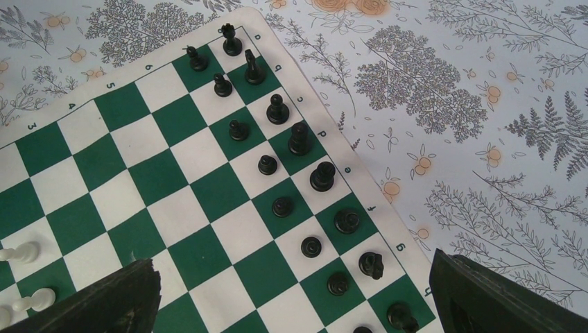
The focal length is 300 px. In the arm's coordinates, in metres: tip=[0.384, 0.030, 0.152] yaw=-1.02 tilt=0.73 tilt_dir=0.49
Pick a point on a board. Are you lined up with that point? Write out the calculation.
Board: at (131, 183)
Spot straight below the gripper: (294, 263)
Error right in the picture ≈ -0.134 m
Error up in the picture ≈ 0.062 m
Picture right, in the arm's axes = (cos(yaw), sin(yaw)) = (cos(-1.02), sin(-1.02)) = (0.523, -0.852)
Picture up, in the arm's axes = (-sin(yaw), cos(yaw)) = (0.852, 0.523)
Move = error right * picture right + error up * picture up = -0.134 * (0.523, -0.852) + 0.062 * (0.852, 0.523) = (-0.017, 0.147) m
New position = tip + move = (0.384, 0.030) + (-0.017, 0.147) = (0.367, 0.177) m
Length of the move = sqrt((-0.017)^2 + 0.147^2) = 0.148 m
Lined up (within 0.02 m)? 0.148 >= 0.02, so no
